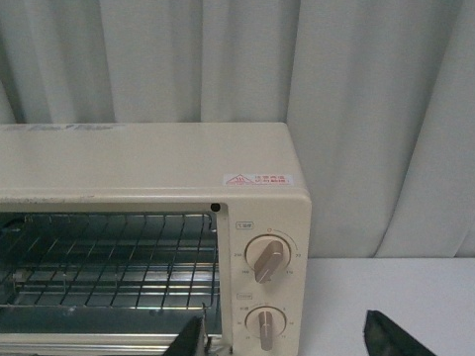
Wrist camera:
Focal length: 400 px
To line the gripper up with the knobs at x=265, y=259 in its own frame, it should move 1.5cm right and 10.2cm down.
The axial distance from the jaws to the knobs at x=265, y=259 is 18.1cm.
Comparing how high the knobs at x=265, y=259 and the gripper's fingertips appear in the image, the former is higher.
